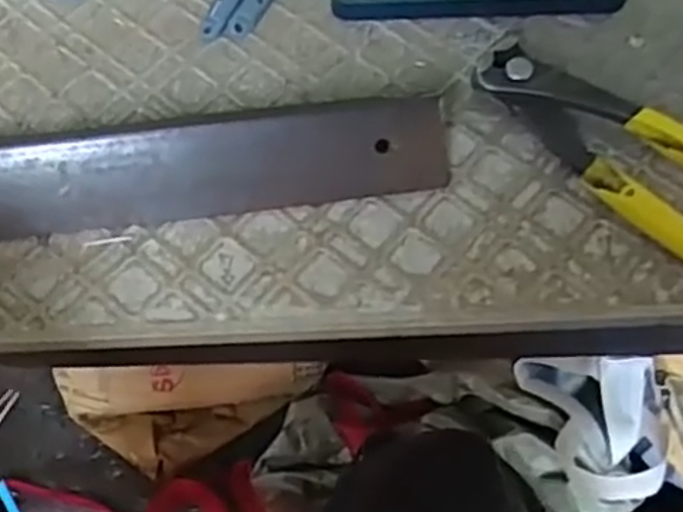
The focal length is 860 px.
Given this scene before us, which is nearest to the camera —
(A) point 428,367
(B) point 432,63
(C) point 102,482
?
(B) point 432,63

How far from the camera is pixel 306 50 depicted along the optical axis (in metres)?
0.373

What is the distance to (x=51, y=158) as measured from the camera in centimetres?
31.2

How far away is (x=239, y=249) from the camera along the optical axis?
1.068 feet

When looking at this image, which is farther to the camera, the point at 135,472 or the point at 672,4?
the point at 135,472

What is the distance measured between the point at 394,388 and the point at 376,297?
65.3cm

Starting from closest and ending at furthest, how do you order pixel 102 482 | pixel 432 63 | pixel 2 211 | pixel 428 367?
pixel 2 211 → pixel 432 63 → pixel 428 367 → pixel 102 482

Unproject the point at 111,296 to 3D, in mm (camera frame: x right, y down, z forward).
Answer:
(-86, 15, 312)

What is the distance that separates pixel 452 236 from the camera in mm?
333

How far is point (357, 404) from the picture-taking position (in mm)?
973

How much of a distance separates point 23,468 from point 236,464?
0.269 m

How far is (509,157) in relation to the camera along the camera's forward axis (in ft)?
1.157

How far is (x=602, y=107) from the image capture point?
0.351 metres

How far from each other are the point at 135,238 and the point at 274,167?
0.061 meters

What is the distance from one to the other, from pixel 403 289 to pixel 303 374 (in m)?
0.691

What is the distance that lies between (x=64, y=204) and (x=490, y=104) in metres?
0.178

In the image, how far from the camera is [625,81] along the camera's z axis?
1.212 feet

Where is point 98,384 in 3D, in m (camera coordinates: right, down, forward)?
(-0.281, 0.149, 0.963)

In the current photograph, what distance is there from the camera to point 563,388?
0.943 meters

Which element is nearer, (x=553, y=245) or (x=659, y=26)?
(x=553, y=245)

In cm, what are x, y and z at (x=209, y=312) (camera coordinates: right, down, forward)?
(-4.9, 2.1, 31.3)

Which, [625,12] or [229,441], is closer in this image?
[625,12]

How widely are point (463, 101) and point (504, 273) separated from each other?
0.259 feet
